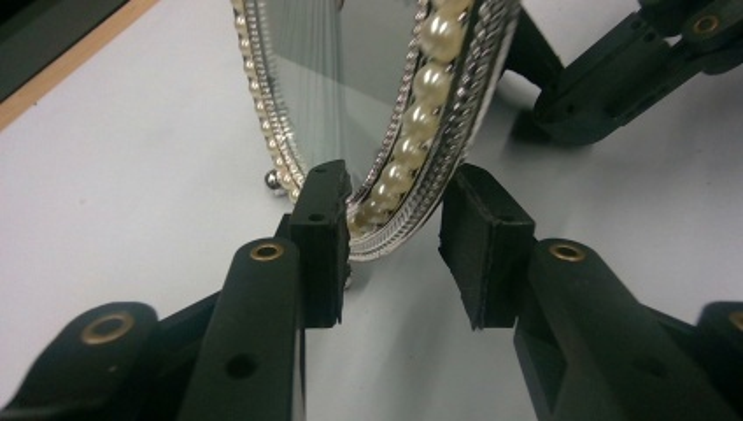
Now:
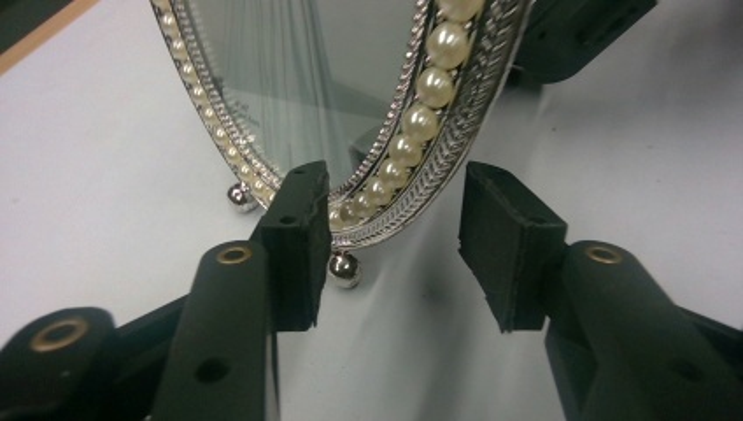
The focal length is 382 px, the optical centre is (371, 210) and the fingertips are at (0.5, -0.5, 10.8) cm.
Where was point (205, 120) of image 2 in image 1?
[257, 111]
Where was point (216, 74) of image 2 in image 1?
[271, 74]
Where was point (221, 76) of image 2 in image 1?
[274, 76]
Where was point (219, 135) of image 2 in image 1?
[265, 127]
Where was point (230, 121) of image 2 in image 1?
[275, 118]
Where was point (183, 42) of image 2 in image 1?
[249, 42]
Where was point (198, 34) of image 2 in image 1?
[262, 37]
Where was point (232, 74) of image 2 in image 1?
[282, 75]
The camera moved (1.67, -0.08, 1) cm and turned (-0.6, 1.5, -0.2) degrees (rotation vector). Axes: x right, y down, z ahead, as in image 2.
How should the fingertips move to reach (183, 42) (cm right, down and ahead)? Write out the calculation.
Same point in image 1: (249, 42)
Lens distortion: small
Without the rotation = (249, 42) rotated by (0.6, -1.5, 0.2) degrees = (238, 35)
Disparity in x = 238 - 183 = 55 px
Pixels from centre = 238 - 371 = -133 px
Depth = (focal length · move right - pixels from centre · move ahead) / disparity = (382 · 1.67 - (-133) · 1) / 55 = (637.94 - (-133)) / 55 = 770.94 / 55 = 14.0 cm
Right of the camera = (x - centre x) · depth / focal length = (183 - 371) · 14.0 / 382 = -6.9 cm
Down from the camera = (y - centre y) · depth / focal length = (42 - 210) · 14.0 / 382 = -6.2 cm
Offset = (right, down, depth) - fingertips = (-6.9, -6.2, 14.0) - (0.5, -0.5, 10.8) = (-7.4, -5.7, 3.2) cm
Between the fingers? no
